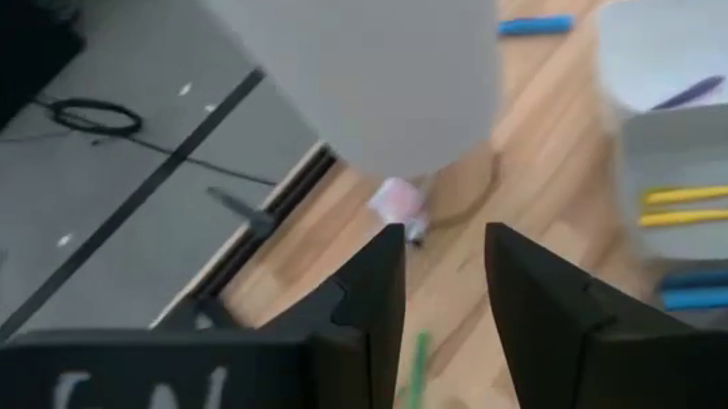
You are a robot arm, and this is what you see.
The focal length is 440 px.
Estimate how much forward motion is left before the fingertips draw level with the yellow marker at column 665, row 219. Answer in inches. ~11.8 in.
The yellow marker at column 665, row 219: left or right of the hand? Right.
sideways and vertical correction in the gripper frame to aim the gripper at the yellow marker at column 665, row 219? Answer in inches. Right by 9.7 in, then down by 5.6 in.
